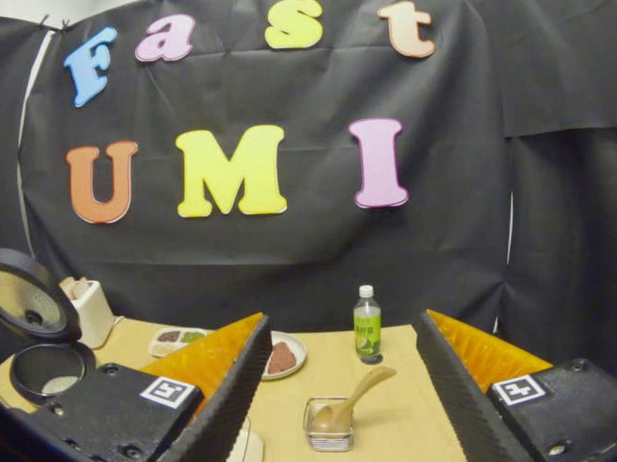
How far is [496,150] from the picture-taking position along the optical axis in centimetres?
81.3

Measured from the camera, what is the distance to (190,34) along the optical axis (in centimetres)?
76.3

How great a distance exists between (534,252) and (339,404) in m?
0.79

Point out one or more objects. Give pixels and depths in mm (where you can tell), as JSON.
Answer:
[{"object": "small clear holder", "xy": [329, 425]}, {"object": "green bottle", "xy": [367, 324], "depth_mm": 603}, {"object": "rice cooker", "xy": [47, 370]}, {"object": "toaster", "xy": [88, 310]}, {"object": "plate", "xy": [300, 358], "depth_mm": 642}]

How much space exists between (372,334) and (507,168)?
0.76 metres

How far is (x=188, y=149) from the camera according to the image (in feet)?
2.78

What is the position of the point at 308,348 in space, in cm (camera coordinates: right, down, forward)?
(-0.6, 34.3, 69.8)

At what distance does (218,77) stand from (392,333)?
1.03m

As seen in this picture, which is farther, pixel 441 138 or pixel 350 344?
pixel 441 138

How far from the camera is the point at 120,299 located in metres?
0.87

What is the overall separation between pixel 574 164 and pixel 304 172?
2.676 ft

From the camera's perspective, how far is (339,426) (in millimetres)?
341

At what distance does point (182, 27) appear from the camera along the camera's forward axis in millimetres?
751

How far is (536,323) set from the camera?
698mm

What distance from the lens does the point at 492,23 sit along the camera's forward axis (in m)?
0.68

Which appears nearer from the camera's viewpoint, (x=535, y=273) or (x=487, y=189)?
(x=535, y=273)

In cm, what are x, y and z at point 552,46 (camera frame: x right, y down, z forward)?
(73.1, -62.2, 47.0)
